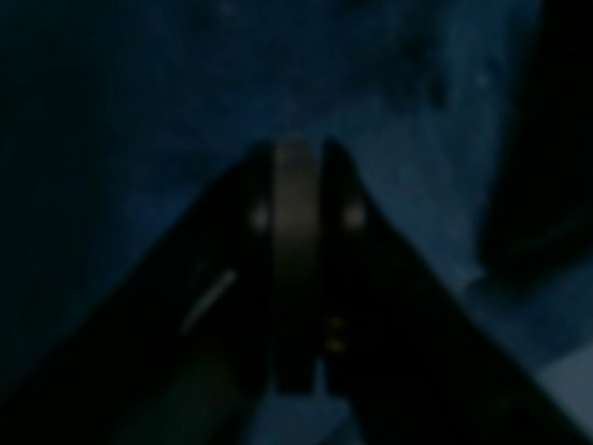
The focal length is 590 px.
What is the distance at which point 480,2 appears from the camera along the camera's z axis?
134 millimetres

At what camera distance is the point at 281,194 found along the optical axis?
0.095 meters

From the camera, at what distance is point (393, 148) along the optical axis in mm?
139

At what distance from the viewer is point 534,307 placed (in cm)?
15.0

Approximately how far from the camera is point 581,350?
6.03 inches

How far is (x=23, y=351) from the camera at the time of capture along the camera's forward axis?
0.137m

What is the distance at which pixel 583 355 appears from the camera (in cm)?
15.3

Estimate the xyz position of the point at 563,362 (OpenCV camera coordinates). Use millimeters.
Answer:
(70, 37, 153)

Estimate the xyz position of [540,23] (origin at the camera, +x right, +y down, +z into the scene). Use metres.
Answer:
(0.057, -0.047, 0.138)

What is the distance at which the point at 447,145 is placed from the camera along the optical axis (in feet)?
0.462

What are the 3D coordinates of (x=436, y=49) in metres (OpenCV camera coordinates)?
(0.032, -0.040, 0.135)

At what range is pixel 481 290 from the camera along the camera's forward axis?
0.147m
